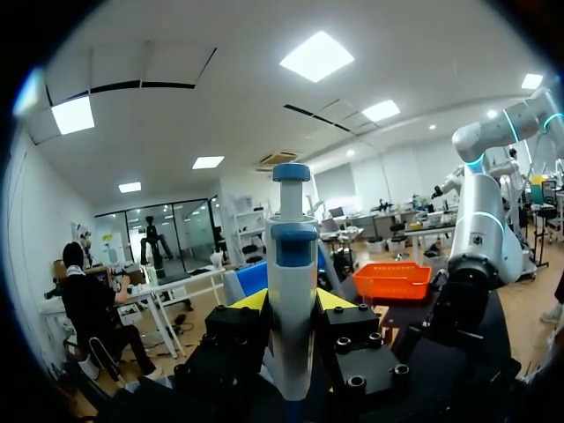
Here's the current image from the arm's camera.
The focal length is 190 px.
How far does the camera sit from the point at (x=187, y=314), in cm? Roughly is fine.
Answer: Roughly 227 centimeters
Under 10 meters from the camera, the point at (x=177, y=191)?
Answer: Yep
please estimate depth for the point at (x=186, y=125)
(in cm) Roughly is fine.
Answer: Roughly 204 centimeters
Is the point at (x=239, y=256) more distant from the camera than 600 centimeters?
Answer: Nope
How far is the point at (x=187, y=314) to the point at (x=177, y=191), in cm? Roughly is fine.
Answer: Roughly 404 centimeters
